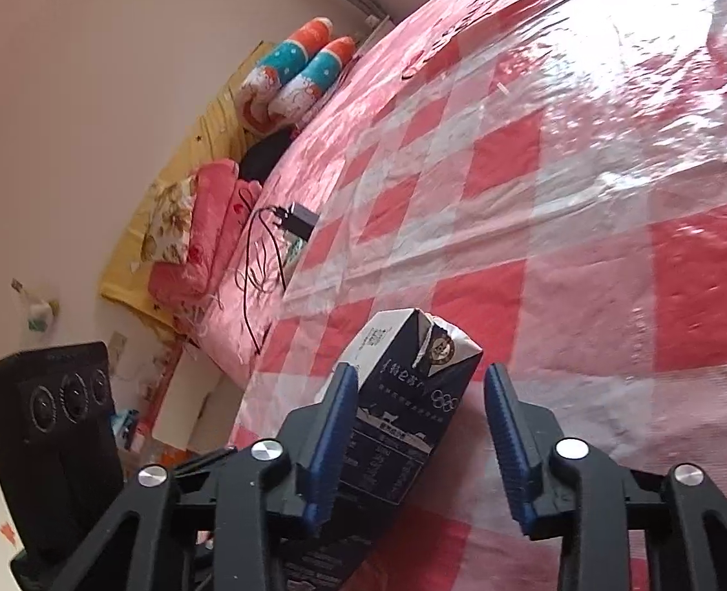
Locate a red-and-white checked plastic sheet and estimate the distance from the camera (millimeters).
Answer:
[714,247], 92 millimeters

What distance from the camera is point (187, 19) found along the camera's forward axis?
2.053 meters

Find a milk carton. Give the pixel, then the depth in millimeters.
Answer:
[400,422], 135 millimeters

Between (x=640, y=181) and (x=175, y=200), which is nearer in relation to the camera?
(x=640, y=181)

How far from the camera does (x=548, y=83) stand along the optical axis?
0.216m

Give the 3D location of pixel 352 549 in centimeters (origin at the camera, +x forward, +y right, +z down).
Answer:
(12.9, -0.8, 9.6)

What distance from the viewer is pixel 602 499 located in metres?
0.057

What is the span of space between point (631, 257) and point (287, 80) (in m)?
2.180

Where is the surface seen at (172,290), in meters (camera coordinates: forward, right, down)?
(1.747, -0.914, -0.012)

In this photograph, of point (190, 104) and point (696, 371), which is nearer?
point (696, 371)

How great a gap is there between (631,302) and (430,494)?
10.9 cm

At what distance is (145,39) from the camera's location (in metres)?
1.923

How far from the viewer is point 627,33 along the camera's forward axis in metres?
0.168

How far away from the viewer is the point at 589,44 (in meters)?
0.196

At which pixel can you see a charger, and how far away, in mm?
(300, 220), 698 mm

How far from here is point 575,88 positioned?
0.189m

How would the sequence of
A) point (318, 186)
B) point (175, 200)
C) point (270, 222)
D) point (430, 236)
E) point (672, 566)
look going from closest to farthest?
point (672, 566)
point (430, 236)
point (318, 186)
point (270, 222)
point (175, 200)

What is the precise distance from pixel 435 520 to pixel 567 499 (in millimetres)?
92

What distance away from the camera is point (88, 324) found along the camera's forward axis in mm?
1879

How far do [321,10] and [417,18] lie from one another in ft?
5.359
